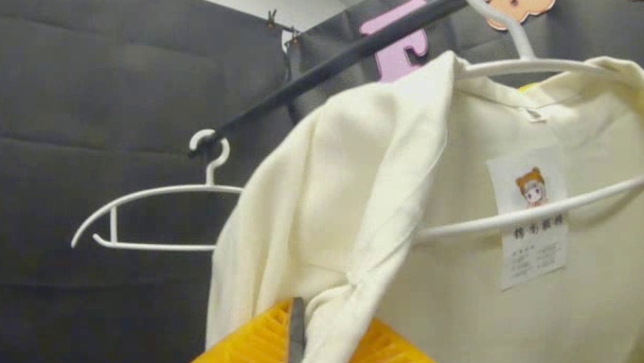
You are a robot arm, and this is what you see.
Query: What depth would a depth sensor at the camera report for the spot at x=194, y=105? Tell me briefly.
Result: It's 102.8 centimetres away.
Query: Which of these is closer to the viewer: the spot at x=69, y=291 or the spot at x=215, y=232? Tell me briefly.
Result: The spot at x=69, y=291 sits closer.
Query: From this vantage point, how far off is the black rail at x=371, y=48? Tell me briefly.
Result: I'd estimate 28.1 centimetres.
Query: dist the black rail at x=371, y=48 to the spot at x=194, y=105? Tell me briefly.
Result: Approximately 89.1 centimetres.
